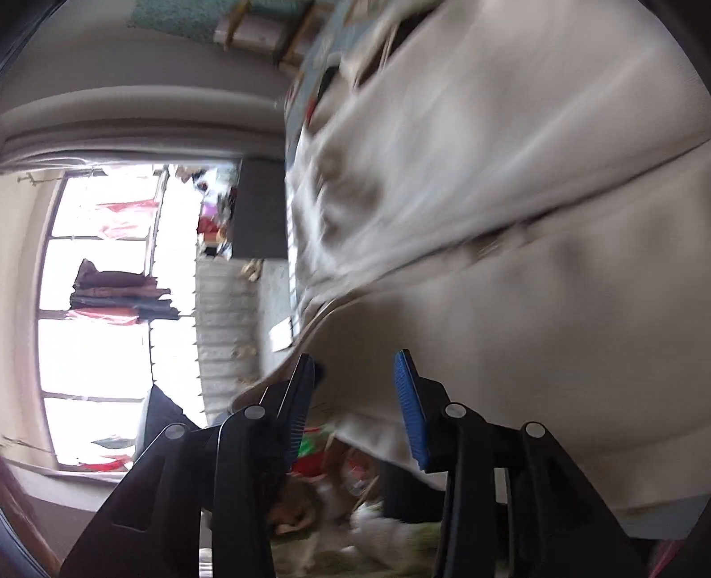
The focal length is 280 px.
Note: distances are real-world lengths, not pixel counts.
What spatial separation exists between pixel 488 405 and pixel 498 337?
0.106ft

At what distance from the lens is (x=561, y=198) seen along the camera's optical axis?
0.275ft

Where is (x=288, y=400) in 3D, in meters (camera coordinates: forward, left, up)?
(0.085, 0.022, -0.037)

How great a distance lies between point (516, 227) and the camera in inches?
4.28

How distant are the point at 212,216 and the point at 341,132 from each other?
157.3 centimetres

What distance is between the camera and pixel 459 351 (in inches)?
5.01

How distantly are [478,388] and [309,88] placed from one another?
18.88 inches

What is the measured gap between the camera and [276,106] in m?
1.415

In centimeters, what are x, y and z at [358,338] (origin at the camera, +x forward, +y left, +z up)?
(18.8, -0.2, -3.4)

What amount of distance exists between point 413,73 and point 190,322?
2353mm

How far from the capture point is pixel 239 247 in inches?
54.87

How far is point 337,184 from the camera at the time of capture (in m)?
0.222

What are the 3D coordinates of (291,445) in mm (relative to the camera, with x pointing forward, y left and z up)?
(73, 19, -47)

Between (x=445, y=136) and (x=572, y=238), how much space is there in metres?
0.087

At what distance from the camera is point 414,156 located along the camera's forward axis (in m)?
0.153

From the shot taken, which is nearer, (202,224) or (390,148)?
(390,148)

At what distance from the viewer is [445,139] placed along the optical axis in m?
0.131

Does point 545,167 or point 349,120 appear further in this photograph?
point 349,120

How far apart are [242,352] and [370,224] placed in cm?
232.4

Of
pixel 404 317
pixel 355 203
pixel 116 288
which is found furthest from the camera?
pixel 116 288

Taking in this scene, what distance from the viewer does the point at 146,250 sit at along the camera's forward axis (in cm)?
186.7

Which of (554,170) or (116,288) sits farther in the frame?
(116,288)

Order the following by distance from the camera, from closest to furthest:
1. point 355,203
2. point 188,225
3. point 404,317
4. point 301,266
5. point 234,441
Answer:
1. point 234,441
2. point 404,317
3. point 355,203
4. point 301,266
5. point 188,225
